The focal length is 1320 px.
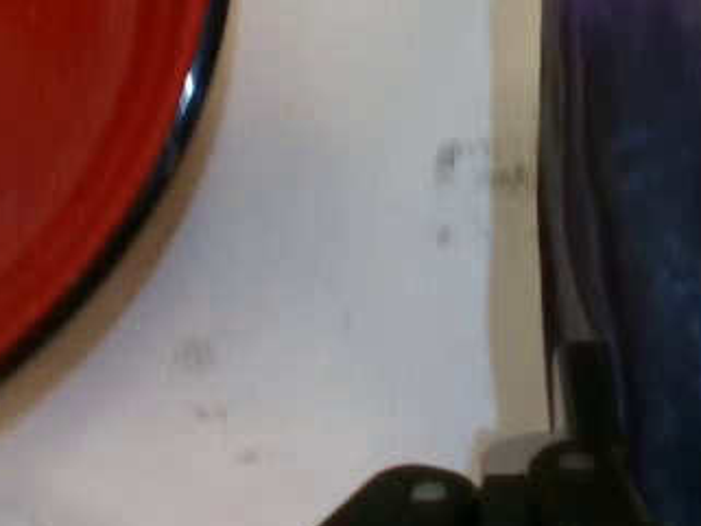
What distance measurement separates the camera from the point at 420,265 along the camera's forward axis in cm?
29.7

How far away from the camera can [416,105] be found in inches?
11.90

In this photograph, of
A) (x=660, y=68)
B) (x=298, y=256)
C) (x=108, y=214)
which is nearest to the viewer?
(x=660, y=68)

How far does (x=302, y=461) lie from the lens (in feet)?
0.971

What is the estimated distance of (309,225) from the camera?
0.991ft

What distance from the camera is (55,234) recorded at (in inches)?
11.77

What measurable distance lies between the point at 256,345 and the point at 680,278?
14.1 cm

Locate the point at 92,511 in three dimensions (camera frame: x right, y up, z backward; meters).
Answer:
(-0.056, -0.055, -0.301)

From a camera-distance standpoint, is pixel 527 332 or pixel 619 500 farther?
pixel 527 332

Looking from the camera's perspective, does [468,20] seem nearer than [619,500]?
No

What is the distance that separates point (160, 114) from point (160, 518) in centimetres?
9.0

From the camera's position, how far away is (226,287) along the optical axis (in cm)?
30.3

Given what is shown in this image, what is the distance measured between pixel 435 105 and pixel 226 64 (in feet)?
0.165

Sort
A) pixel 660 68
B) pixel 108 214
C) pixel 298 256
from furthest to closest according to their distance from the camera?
1. pixel 298 256
2. pixel 108 214
3. pixel 660 68

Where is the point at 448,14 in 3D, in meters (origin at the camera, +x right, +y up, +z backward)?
(0.023, 0.058, -0.304)

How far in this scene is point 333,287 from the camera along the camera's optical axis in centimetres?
30.0

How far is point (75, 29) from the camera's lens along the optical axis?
1.020 feet

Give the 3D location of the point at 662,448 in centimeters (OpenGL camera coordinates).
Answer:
(4.1, -2.4, -17.1)

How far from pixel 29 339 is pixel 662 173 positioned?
5.70 inches

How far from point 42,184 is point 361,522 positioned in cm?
19.6

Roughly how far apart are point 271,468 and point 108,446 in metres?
0.037

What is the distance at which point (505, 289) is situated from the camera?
294 mm
